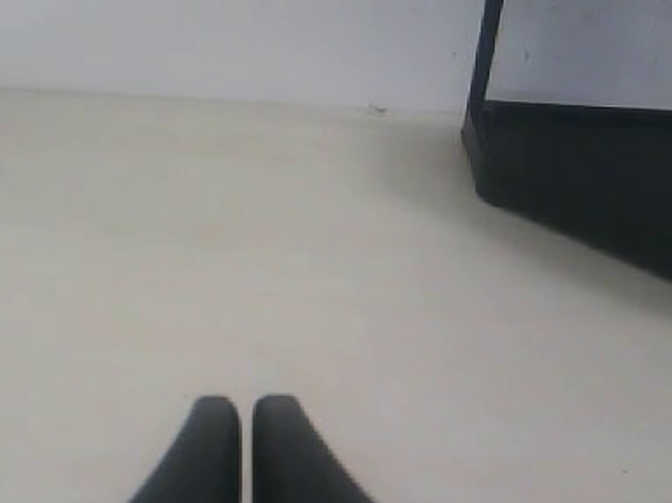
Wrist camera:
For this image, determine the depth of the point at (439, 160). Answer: Looks like 24.8 inches.
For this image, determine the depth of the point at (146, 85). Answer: Looks like 27.5 inches.
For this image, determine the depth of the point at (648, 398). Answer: Looks like 16.4 inches.
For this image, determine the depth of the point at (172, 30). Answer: Looks like 26.4 inches.
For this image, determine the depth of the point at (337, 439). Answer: Looks like 15.0 inches.
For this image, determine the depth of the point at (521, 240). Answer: Looks like 21.0 inches.
